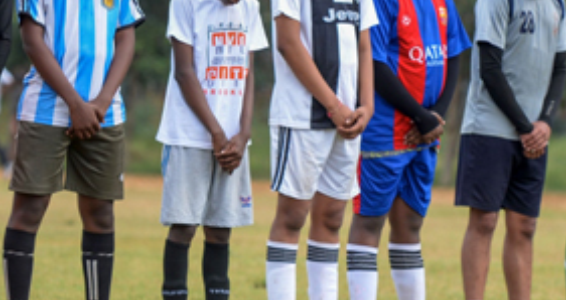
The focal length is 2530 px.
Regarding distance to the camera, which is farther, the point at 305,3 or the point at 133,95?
the point at 133,95

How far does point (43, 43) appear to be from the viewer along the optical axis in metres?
13.3

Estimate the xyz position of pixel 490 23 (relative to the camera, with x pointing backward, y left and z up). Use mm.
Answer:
(-15331, -1262, 772)

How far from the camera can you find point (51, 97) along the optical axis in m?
13.3

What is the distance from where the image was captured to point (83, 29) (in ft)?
44.4

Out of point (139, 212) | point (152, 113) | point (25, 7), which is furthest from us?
point (152, 113)

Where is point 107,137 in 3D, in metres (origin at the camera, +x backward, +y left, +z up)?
(-13.58, 0.94, 0.07)

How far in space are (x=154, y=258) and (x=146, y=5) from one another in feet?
124

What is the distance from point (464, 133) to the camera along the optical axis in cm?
1550

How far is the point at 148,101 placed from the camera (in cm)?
7301

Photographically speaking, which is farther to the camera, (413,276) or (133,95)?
(133,95)

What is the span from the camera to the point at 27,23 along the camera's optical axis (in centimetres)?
1328

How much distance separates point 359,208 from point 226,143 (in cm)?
112

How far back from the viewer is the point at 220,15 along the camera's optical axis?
1414cm

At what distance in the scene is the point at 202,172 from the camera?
13.8m

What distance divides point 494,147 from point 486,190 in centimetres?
27

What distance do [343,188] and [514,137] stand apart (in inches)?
66.7

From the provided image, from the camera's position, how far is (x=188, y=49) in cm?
1390

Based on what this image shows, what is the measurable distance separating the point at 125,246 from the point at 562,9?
10949 millimetres

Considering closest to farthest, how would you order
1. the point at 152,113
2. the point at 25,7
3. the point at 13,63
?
the point at 25,7, the point at 13,63, the point at 152,113

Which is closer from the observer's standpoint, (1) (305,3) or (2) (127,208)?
(1) (305,3)

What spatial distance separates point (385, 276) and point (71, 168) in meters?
9.36

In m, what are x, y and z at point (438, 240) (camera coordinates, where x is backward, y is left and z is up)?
(-29.64, -1.82, -1.06)
